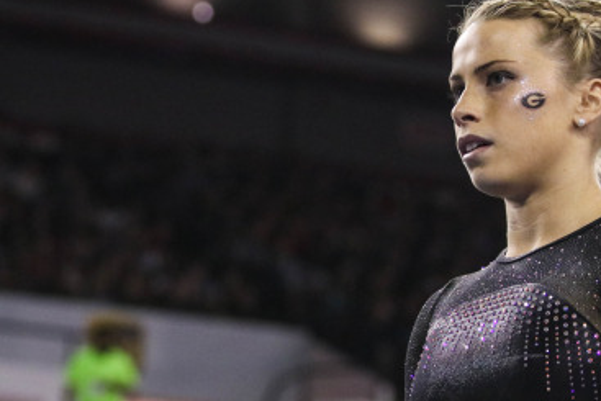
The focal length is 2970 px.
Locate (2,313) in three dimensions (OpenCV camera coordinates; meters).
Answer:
(-3.20, 1.21, 31.86)

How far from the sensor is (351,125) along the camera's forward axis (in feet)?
163

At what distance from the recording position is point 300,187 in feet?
146

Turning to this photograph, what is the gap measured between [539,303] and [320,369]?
29.7 metres

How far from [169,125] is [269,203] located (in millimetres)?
5655

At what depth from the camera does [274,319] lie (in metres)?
35.1

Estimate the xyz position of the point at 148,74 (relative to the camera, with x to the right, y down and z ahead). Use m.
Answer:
(-2.43, -2.01, 47.39)

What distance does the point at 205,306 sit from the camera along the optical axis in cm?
3421

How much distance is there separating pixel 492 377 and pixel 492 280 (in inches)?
14.5

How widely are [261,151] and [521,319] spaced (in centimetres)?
4323

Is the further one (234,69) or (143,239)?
(234,69)

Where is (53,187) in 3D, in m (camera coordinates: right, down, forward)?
(-3.29, -0.17, 39.47)

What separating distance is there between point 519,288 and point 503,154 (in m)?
0.19

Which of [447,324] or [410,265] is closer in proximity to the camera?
[447,324]

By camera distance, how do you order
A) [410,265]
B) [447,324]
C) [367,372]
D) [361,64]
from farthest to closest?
[361,64], [410,265], [367,372], [447,324]

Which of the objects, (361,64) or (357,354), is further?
(361,64)

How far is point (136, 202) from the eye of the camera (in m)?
40.6

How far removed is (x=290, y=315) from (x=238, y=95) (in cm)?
1342

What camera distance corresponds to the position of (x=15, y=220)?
3537cm

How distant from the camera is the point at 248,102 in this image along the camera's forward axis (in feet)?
159

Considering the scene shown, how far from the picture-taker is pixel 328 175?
45.9 metres

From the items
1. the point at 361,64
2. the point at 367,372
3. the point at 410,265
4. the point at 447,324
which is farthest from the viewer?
the point at 361,64

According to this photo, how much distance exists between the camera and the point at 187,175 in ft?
139
